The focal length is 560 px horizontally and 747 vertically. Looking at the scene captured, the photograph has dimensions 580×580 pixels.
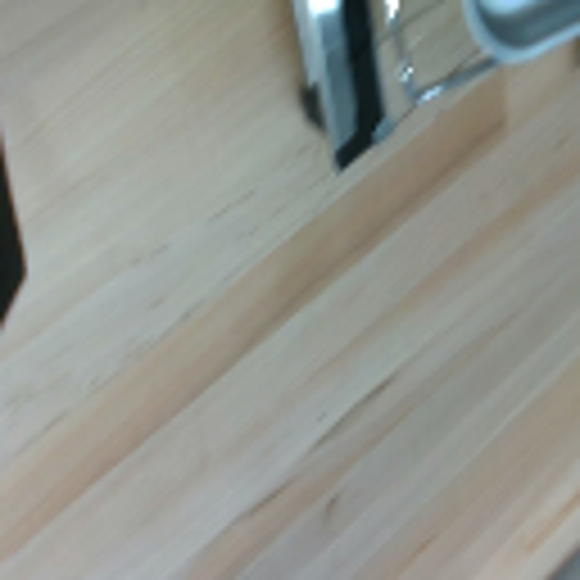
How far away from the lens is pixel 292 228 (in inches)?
11.60

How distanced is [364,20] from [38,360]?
18.3 centimetres

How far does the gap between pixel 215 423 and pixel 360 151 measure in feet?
0.465

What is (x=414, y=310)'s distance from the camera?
1.159ft

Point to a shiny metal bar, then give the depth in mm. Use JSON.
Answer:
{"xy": [342, 70], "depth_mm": 233}

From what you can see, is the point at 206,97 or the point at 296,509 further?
the point at 296,509

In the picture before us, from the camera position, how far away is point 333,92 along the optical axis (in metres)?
0.234

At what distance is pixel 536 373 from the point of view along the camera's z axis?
0.433 metres

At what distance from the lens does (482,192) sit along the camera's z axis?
0.344 meters

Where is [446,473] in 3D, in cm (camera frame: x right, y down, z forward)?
(11.7, 10.4, 42.4)

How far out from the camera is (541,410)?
452mm

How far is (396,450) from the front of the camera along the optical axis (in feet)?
1.281

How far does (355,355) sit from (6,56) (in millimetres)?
219

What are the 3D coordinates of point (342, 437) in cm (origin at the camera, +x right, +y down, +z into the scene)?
(3.3, 7.2, 36.3)

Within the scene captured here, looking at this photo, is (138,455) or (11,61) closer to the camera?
(11,61)

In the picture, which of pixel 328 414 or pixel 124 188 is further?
pixel 328 414

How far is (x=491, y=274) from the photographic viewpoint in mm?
372

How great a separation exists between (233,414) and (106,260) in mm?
101
